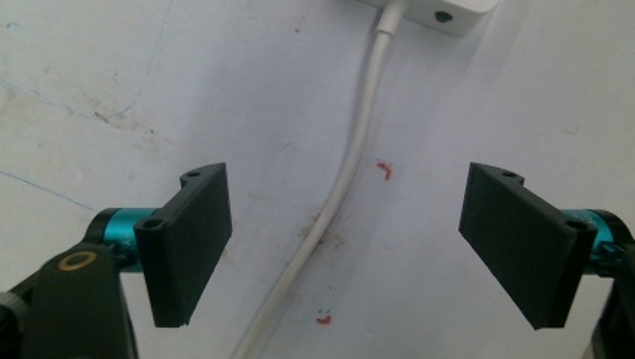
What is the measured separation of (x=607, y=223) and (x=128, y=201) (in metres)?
0.224

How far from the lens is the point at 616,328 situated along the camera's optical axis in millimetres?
64

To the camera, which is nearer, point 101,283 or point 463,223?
point 101,283

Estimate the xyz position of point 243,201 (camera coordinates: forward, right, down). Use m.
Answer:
(0.194, -0.044, 0.013)

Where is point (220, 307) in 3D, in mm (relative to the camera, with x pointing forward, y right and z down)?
(200, -60, 79)

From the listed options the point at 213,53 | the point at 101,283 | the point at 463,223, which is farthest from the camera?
the point at 213,53

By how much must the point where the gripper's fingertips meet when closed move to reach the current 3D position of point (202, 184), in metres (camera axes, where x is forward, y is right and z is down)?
(-0.020, -0.042, -0.006)

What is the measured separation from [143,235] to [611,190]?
0.228 metres

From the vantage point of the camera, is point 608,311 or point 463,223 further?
point 463,223

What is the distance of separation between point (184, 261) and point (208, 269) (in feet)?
0.054

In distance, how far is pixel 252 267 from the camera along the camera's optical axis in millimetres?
197

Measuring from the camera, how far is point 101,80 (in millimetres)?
195

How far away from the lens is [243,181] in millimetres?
193

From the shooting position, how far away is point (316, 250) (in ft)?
0.633

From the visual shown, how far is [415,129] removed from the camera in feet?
0.602

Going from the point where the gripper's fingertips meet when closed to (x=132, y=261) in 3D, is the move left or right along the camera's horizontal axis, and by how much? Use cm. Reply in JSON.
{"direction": "left", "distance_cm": 5.4}

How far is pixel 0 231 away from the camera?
0.679 ft

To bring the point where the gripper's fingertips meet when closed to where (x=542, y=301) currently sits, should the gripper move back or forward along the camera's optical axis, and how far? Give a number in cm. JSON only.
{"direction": "back", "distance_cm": 3.9}

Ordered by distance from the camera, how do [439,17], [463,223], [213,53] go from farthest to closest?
[213,53]
[439,17]
[463,223]

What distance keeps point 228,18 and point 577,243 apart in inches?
7.56

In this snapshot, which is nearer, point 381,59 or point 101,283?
point 101,283

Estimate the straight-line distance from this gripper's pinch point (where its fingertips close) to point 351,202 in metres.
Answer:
0.077

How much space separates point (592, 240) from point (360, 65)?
0.144 m

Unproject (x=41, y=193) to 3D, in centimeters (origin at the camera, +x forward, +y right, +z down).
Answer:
(20.3, -17.4, 0.9)

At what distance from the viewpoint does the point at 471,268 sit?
7.36 inches

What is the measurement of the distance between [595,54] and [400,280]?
16.3 centimetres

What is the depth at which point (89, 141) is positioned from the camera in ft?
0.651
